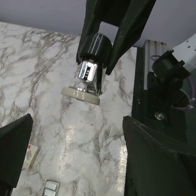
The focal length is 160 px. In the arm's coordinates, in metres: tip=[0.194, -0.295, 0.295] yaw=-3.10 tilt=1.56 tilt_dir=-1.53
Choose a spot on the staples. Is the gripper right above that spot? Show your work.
Staples: at (50, 187)
Where the gripper would land: (77, 184)
Offset right in the picture ≈ -0.056 m
Offset up in the picture ≈ -0.010 m
Picture right, in the arm's axes = (cos(yaw), sin(yaw)) = (cos(-3.10), sin(-3.10)) = (-0.999, -0.042)
Picture up, in the arm's axes = (-sin(yaw), cos(yaw)) = (0.042, -0.999)
Move = offset right × picture right + offset up × picture up = -0.056 × (-0.999, -0.042) + (-0.010) × (0.042, -0.999) = (0.056, 0.012) m
Target = tip + move = (0.194, -0.295) + (0.056, 0.012) = (0.250, -0.283) m
Length of the move = √(0.056² + 0.012²) = 0.057 m
Lined up (within 0.02 m)? 0.057 ≥ 0.02, so no
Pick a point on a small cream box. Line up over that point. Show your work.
Small cream box: at (31, 152)
Where the gripper would land: (77, 184)
Offset right in the picture ≈ -0.111 m
Offset up in the picture ≈ 0.065 m
Picture right, in the arm's axes = (cos(yaw), sin(yaw)) = (cos(-3.10), sin(-3.10)) = (-0.999, -0.042)
Picture up, in the arm's axes = (-sin(yaw), cos(yaw)) = (0.042, -0.999)
Move = offset right × picture right + offset up × picture up = -0.111 × (-0.999, -0.042) + 0.065 × (0.042, -0.999) = (0.114, -0.060) m
Target = tip + move = (0.194, -0.295) + (0.114, -0.060) = (0.308, -0.355) m
Length of the move = √(0.114² + (-0.060)²) = 0.129 m
Lined up before the move (within 0.02 m)? 0.129 ≥ 0.02, so no
